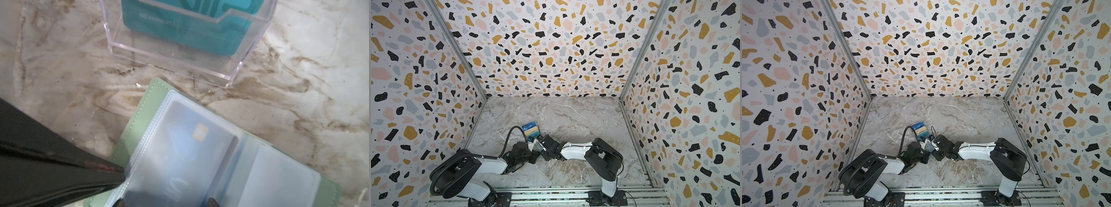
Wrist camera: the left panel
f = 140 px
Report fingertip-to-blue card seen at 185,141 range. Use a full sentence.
The blue card seen at 185,141 is located 1.7 in from the end effector's fingertips.
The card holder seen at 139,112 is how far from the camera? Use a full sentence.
Relative to the camera, the card holder seen at 139,112 sits at a depth of 4.2 in.
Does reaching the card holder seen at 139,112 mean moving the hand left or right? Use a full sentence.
Relative to the gripper, the card holder seen at 139,112 is on the left.
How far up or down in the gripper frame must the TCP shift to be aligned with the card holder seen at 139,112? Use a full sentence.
From the hand camera's perspective, the card holder seen at 139,112 is offset from the gripper centerline by 1.8 in up.
